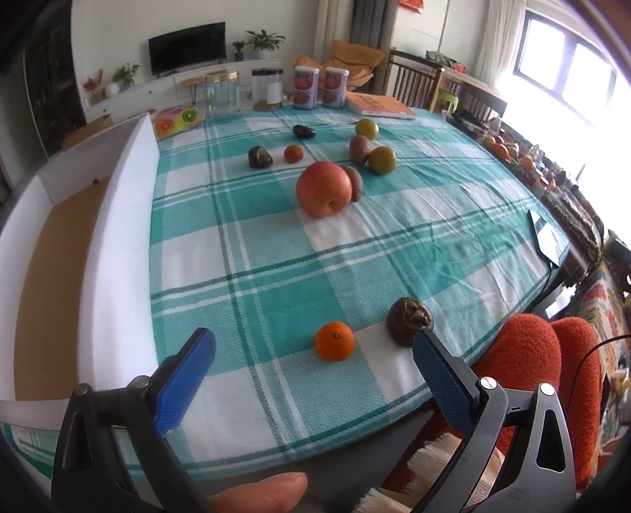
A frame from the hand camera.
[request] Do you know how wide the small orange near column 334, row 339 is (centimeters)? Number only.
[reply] 3.4
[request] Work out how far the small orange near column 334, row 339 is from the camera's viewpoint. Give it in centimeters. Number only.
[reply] 19.2
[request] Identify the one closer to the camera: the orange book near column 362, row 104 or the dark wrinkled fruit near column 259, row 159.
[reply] dark wrinkled fruit
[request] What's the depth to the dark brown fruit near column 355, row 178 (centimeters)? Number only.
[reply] 31.3
